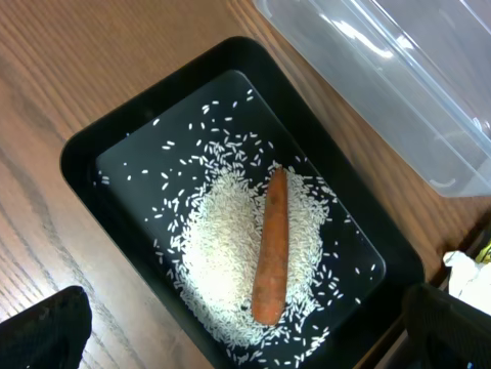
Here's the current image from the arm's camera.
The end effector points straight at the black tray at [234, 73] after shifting 0.009 meters to the left and 0.030 meters up.
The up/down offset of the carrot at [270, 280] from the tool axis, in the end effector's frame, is 0.112 meters down.
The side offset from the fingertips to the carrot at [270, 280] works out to 0.021 meters to the right.
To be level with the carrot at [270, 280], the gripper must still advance 0.133 meters.
